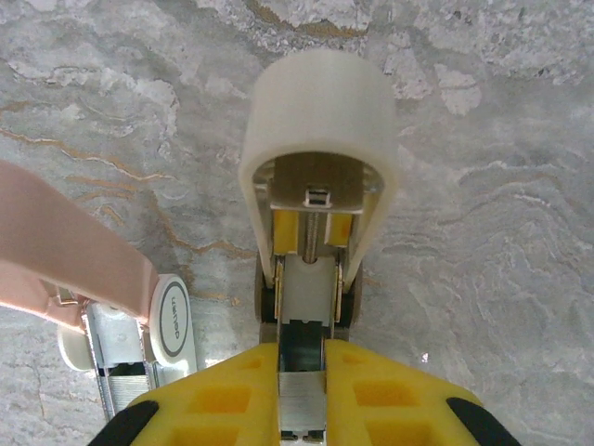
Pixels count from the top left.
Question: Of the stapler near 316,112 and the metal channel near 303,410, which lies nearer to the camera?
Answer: The stapler

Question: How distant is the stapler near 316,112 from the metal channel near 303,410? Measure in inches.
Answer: 3.3 inches

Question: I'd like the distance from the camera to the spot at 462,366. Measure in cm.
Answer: 11.8 centimetres

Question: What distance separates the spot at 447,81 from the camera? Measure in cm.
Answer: 10.8 centimetres

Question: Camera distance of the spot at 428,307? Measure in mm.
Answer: 116 millimetres

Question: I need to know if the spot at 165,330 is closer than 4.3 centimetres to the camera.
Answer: Nope

